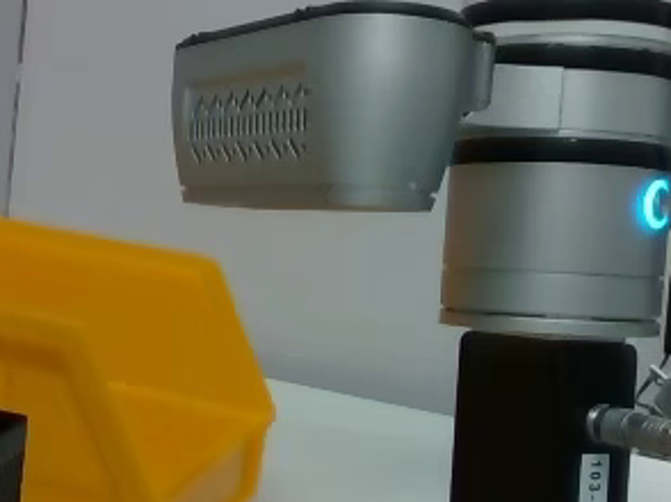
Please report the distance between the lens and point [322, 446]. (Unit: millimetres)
Roughly 742 millimetres from the viewpoint.
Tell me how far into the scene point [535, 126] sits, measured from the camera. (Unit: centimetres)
About 32.6 centimetres.
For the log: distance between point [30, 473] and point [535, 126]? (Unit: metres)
Roughly 0.232 metres in a straight line.
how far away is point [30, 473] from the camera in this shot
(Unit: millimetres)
Roughly 469 millimetres from the viewpoint.
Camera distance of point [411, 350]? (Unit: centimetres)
Roughly 87.7 centimetres.
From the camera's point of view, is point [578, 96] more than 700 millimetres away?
no
